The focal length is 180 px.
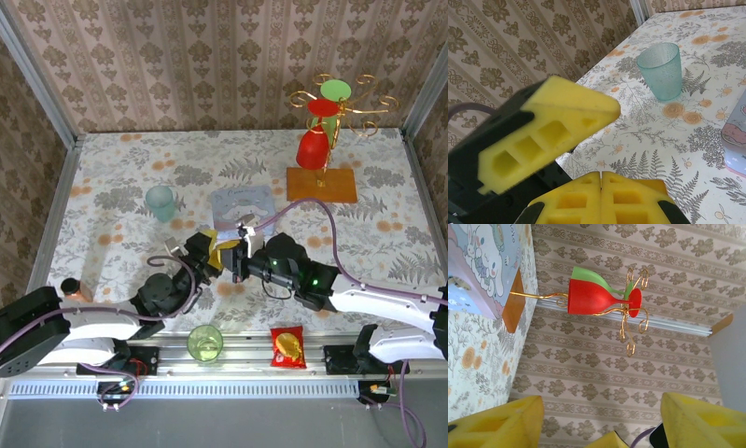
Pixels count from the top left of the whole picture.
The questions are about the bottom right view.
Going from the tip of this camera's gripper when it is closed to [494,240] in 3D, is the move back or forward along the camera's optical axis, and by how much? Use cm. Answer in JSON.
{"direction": "forward", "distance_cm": 11.1}

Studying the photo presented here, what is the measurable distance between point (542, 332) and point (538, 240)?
378 millimetres

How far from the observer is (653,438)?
0.152 meters

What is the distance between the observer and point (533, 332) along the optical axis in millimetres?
818

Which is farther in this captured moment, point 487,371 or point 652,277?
point 652,277

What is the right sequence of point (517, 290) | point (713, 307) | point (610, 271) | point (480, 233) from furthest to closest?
point (713, 307) > point (610, 271) > point (517, 290) > point (480, 233)

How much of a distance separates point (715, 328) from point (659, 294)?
43.2 cm

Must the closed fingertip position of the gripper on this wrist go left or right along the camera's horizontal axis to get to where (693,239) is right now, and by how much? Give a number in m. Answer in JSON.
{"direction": "right", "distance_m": 0.308}

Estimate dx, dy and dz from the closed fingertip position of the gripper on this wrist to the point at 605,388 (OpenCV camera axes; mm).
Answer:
(30, 185, 678)

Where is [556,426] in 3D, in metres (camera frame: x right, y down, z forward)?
(-0.157, 0.332, 0.666)

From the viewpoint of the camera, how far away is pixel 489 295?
21.7 cm

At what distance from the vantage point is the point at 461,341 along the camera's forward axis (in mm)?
303

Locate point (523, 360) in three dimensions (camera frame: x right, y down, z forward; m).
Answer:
(-0.312, 0.102, 0.749)

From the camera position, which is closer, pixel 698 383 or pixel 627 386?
pixel 627 386

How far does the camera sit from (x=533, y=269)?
26.66 inches

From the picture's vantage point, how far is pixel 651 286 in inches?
30.47

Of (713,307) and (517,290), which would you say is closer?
(517,290)

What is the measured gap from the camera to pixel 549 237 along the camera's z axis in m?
0.610

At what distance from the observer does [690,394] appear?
2.767 feet

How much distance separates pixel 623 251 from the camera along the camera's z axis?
0.639 meters

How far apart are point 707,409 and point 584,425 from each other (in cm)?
69.7

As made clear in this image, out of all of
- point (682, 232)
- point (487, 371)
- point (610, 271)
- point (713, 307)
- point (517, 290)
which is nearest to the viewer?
point (487, 371)

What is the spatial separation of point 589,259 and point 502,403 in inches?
22.77

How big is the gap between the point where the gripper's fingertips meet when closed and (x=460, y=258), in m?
0.169

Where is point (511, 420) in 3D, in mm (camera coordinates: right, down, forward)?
(-33, 31, 67)

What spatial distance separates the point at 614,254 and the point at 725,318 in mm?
698

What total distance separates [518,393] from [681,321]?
865 millimetres
